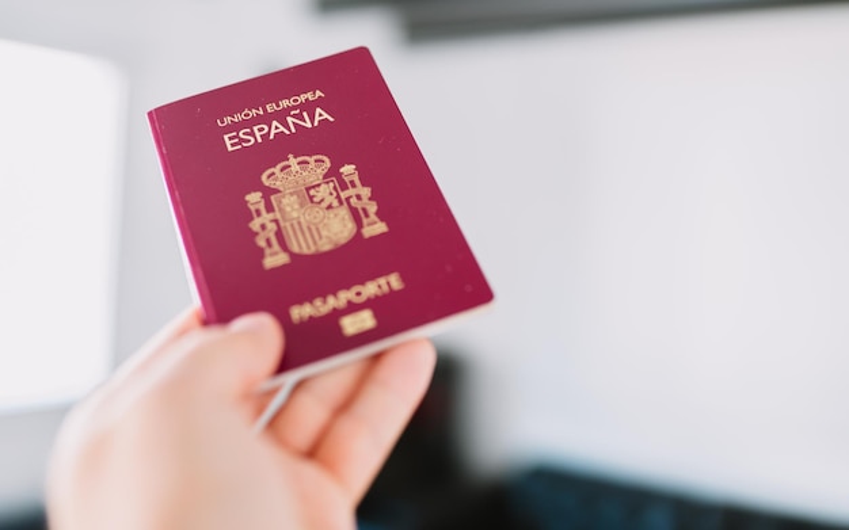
[request] Work out how far the spot at column 402, row 274 is from the camera's viewpoint. Give it in inches.
[reply] Maybe 13.8 inches.
[request] I'd like the distance from the camera to the red passport cover seen at column 313, row 210. Give it in inches.
[reply] Around 14.2 inches.
[request] From this vantage point, how far off is the spot at column 189, row 195 in inches?
[reply] Somewhere near 14.3 inches.
[request] In this picture, how far from the camera is the spot at column 163, row 411 in inches?
[reply] That's 11.7 inches.
[request] please estimate depth for the spot at column 122, row 453
Give it in inches.
[reply] It's 11.8 inches away.
